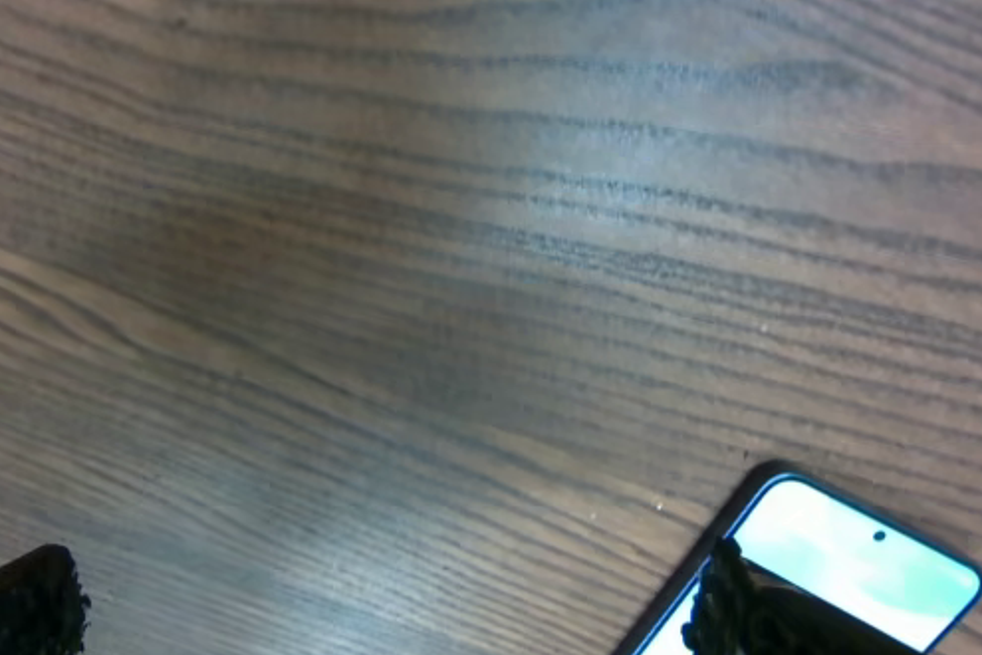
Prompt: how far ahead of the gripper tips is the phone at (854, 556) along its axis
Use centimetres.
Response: About 6.9 cm.

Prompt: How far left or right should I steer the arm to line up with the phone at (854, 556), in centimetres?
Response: Right 13.1 cm.

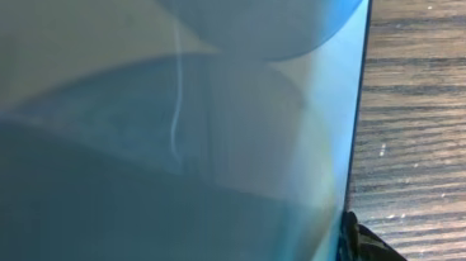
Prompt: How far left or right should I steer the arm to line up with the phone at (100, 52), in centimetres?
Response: Left 2.4 cm.

